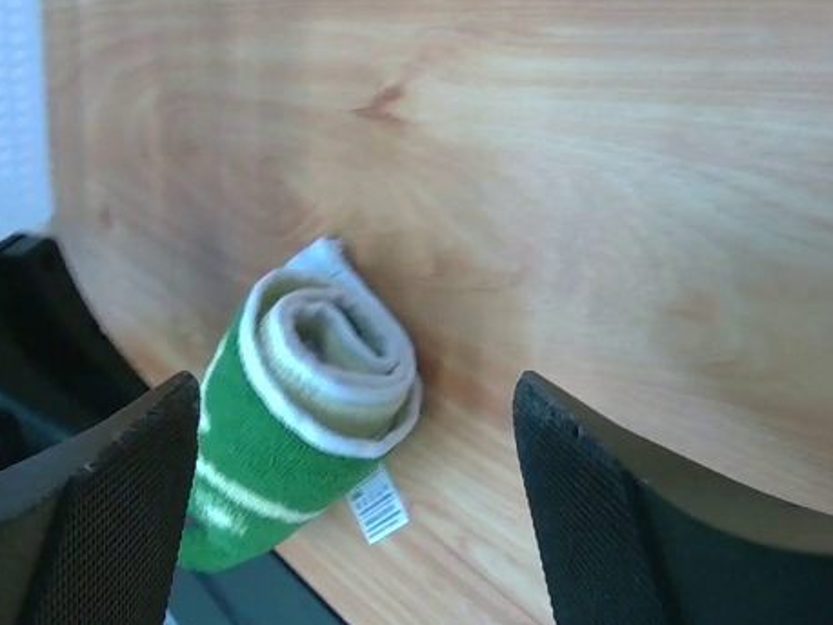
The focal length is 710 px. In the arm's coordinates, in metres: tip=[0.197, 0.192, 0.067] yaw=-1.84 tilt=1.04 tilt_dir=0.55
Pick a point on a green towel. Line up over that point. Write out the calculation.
Green towel: pixel (311, 380)
Where the gripper would land: (530, 339)
Offset right in the picture ≈ -0.039 m
Offset up in the picture ≈ -0.013 m
Picture right, in the arm's axes = (cos(yaw), sin(yaw)) = (cos(-1.84), sin(-1.84)) = (-0.266, -0.964)
Picture up, in the arm's axes = (-sin(yaw), cos(yaw)) = (0.964, -0.266)
Move = offset right × picture right + offset up × picture up = -0.039 × (-0.266, -0.964) + (-0.013) × (0.964, -0.266) = (-0.002, 0.041) m
New position = tip + move = (0.197, 0.192) + (-0.002, 0.041) = (0.195, 0.233) m
Distance to move = √((-0.002)² + 0.041²) = 0.041 m
Lined up before moving (within 0.02 m)? 0.041 ≥ 0.02, so no
